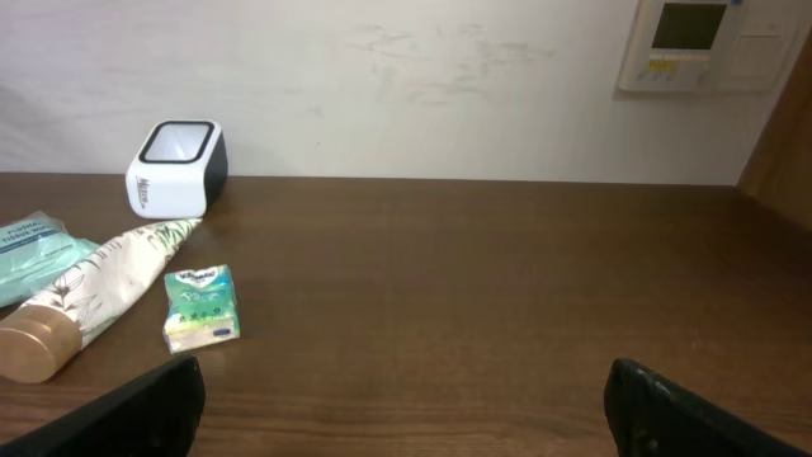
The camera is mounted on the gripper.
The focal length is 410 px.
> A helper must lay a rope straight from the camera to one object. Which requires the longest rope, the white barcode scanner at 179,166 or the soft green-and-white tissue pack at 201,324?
the white barcode scanner
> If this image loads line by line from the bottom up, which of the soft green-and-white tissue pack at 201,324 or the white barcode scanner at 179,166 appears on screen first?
the soft green-and-white tissue pack
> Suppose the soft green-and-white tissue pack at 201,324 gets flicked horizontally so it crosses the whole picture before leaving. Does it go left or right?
right
